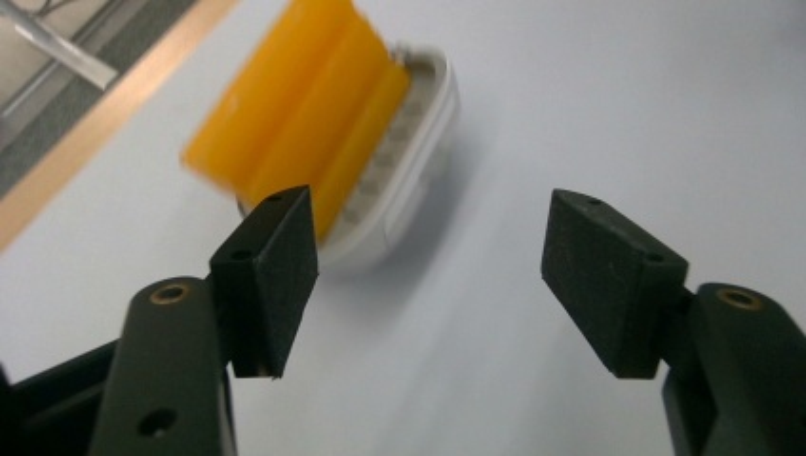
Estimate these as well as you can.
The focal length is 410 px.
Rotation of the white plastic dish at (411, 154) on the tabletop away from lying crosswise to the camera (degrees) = 72
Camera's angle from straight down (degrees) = 22
